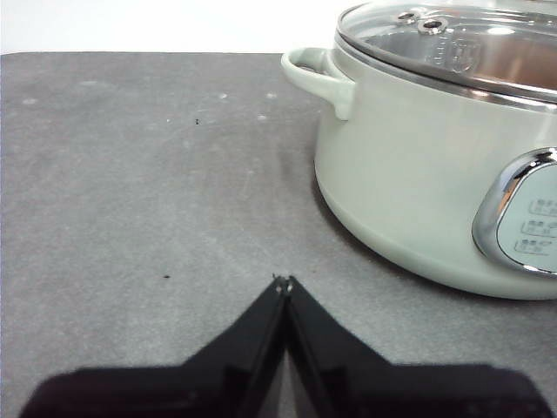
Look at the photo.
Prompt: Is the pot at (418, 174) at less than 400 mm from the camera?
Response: Yes.

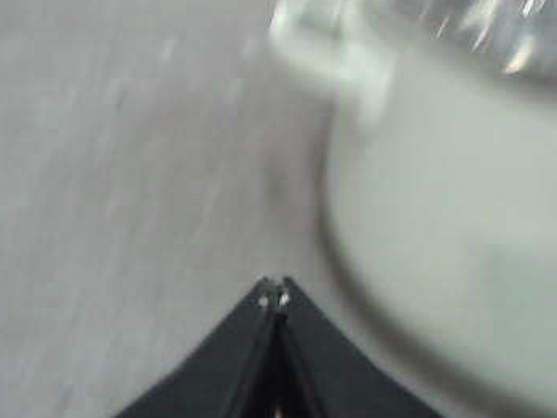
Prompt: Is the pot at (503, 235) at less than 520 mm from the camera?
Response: Yes.

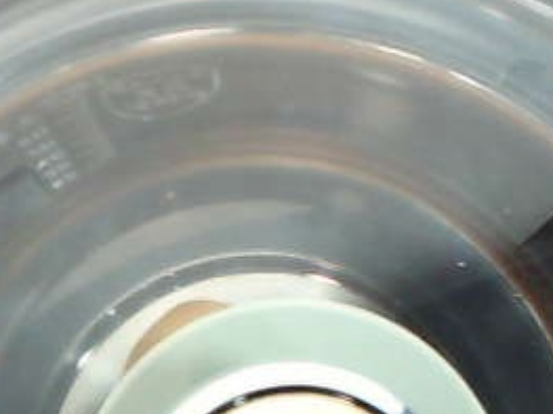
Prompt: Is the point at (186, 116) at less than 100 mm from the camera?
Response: No.

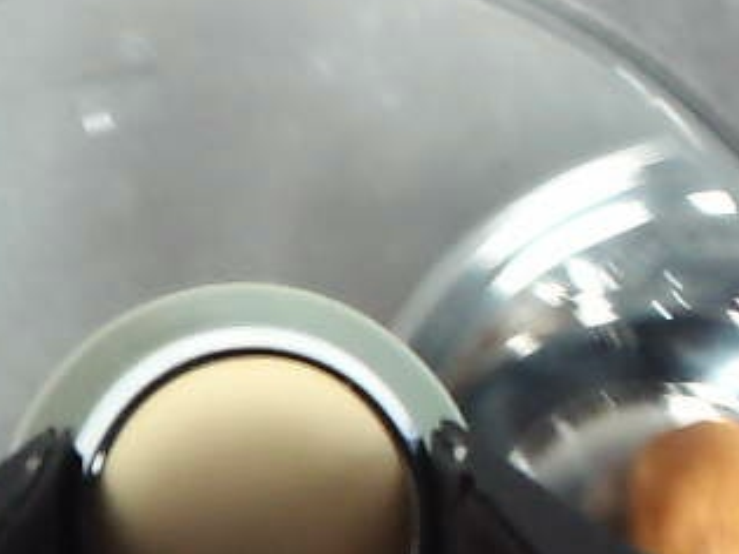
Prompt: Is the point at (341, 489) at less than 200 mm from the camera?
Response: Yes.

